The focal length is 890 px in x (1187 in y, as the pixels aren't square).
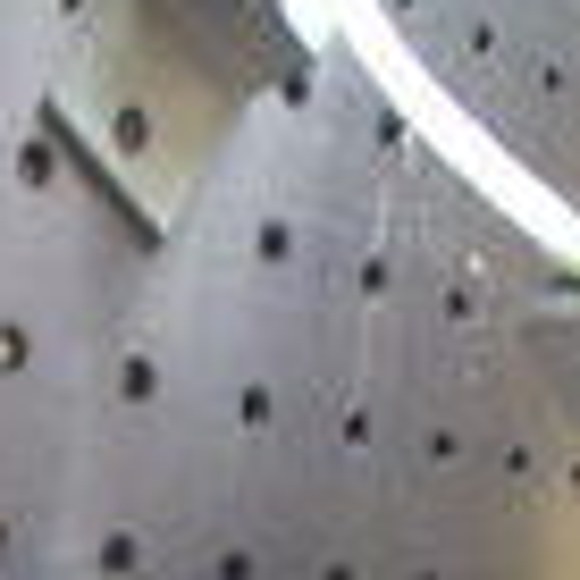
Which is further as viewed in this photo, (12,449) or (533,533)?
(533,533)

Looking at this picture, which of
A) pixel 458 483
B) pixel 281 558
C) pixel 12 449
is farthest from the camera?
pixel 458 483

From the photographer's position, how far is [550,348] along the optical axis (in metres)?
0.130

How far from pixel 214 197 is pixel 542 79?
9.5cm

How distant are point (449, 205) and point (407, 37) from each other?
30 millimetres

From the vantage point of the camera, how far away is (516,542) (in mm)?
210

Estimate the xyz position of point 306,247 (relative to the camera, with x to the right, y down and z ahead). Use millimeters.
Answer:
(3, -6, 180)

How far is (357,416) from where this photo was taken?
7.46 inches

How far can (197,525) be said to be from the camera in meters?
0.167

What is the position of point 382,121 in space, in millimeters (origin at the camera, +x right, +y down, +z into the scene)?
(21, -28, 196)

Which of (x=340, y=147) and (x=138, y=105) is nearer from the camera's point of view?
(x=138, y=105)

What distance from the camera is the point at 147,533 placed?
16.1 cm

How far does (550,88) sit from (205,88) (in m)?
0.103

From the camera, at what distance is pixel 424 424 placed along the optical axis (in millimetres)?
195

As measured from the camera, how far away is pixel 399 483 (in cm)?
19.2

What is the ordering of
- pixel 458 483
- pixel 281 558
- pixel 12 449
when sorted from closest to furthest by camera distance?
pixel 12 449
pixel 281 558
pixel 458 483

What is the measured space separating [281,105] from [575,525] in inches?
4.57

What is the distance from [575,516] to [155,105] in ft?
0.449

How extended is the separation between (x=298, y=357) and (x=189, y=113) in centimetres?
4.3

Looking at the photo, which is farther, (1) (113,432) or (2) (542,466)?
(2) (542,466)

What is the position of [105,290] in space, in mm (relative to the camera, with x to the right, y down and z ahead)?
(-33, 0, 158)

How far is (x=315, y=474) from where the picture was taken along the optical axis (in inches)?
7.10

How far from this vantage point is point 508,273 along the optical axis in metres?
0.209
